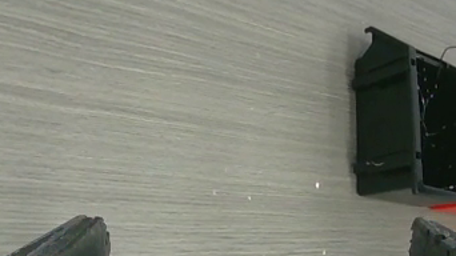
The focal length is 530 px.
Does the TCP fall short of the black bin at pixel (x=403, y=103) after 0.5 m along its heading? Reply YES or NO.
NO
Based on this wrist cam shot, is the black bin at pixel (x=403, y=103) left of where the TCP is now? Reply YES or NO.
NO
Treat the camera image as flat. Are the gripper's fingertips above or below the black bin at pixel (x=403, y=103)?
below
